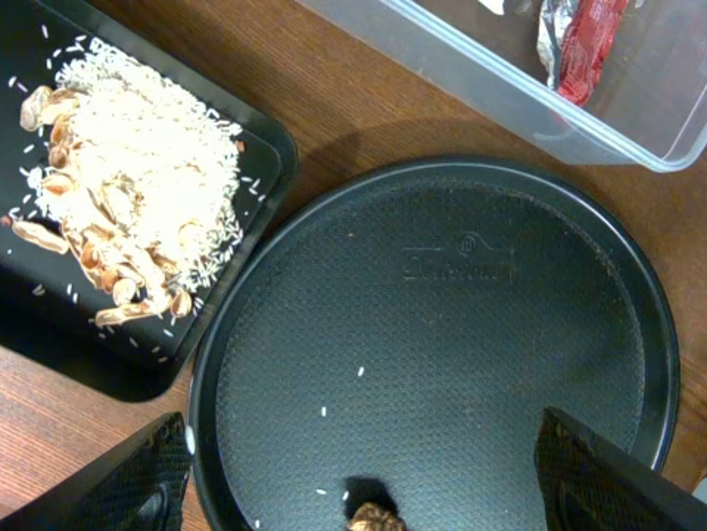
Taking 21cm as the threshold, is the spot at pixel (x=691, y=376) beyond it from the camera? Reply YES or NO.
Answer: YES.
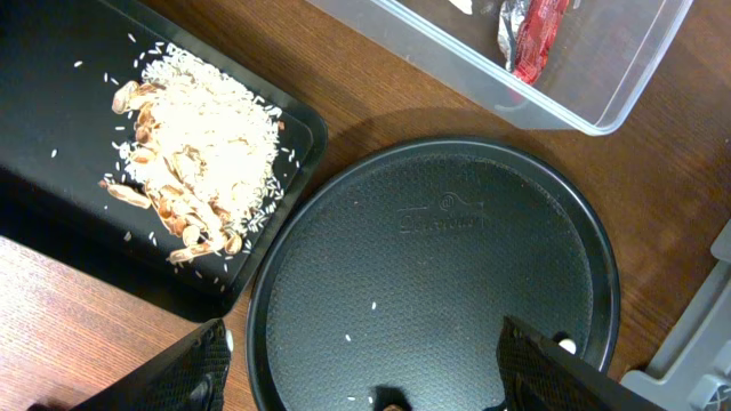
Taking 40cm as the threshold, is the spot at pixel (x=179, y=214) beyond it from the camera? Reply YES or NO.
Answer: NO.
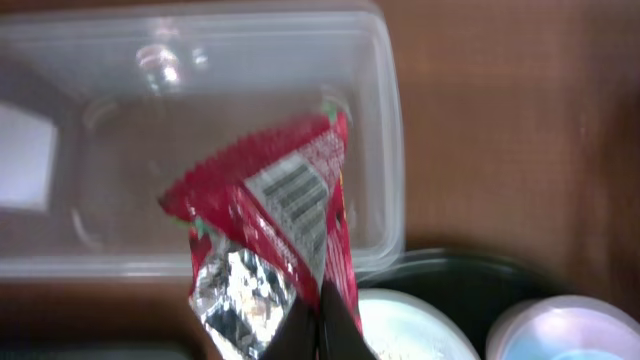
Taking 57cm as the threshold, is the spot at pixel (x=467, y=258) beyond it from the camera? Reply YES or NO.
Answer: NO.
